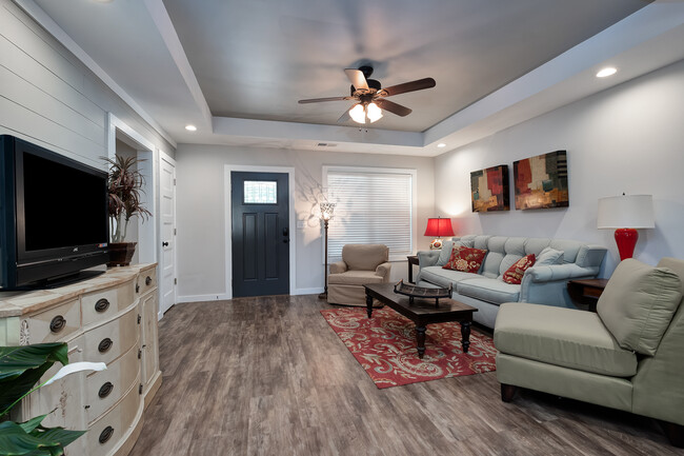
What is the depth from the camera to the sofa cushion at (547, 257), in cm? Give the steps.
Edge pixels: (536, 257), (564, 254)
Actual span across the line of sight ≈ 27.7 cm
Apparent span = √((564 − 536)² + (257 − 254)²) = 28 px
Focal length ≈ 320 px
Depth = focal length × actual span ÷ apparent span = 320 × 27.7 ÷ 28 = 316.6 cm
